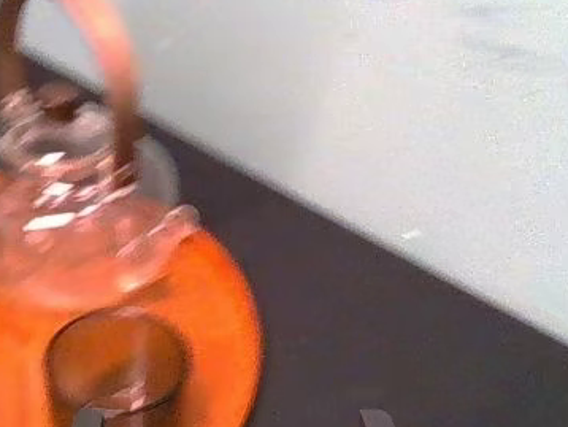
Input: Give me the direct distance from the spot at pixel (x=72, y=165) to the spot at pixel (x=29, y=351). I need it in inches.
Output: 4.3
Input: Give me the direct distance from the spot at pixel (x=127, y=350) to the spot at pixel (x=472, y=116). I need it in inches.
Output: 10.5
Input: Give me the direct distance from the spot at pixel (x=16, y=34) to the spot at pixel (x=326, y=129). I need it in inches.
Output: 9.5
